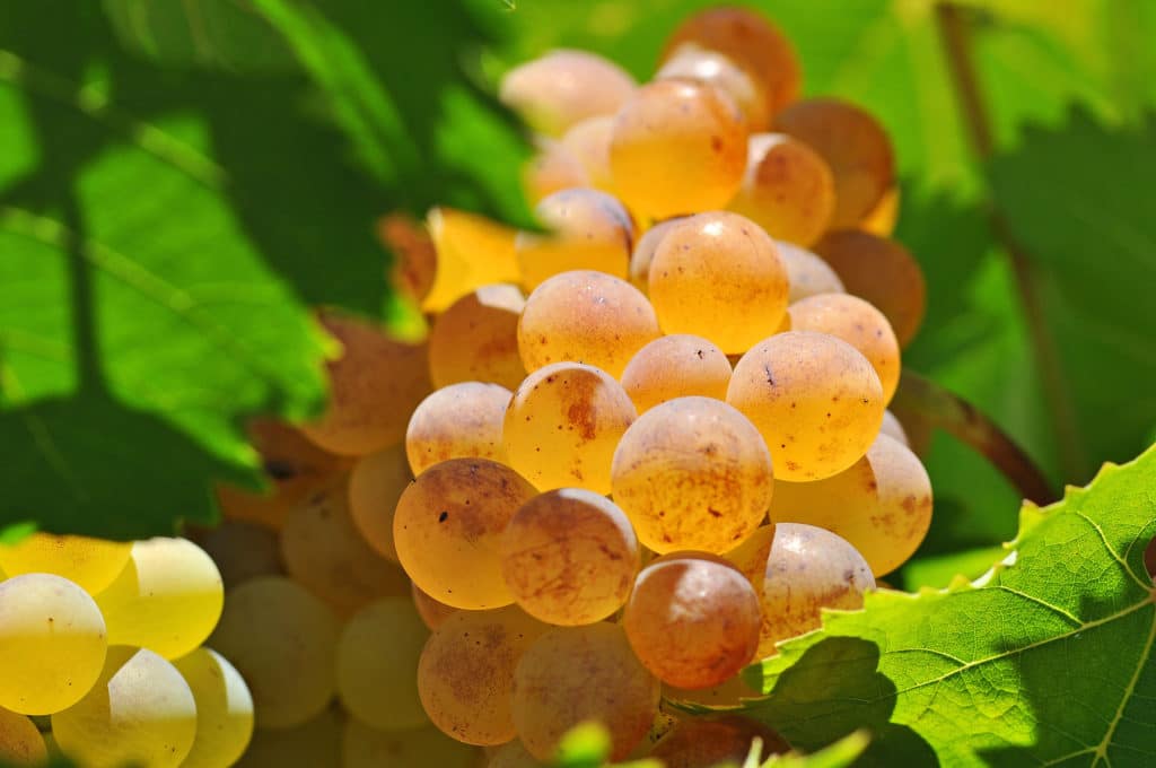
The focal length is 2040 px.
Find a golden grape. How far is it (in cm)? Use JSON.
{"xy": [809, 402], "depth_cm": 20.2}
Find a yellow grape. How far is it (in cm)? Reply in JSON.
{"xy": [692, 476], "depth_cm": 19.3}
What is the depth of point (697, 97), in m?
0.231
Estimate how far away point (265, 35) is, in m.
0.197
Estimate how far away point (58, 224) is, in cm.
19.8
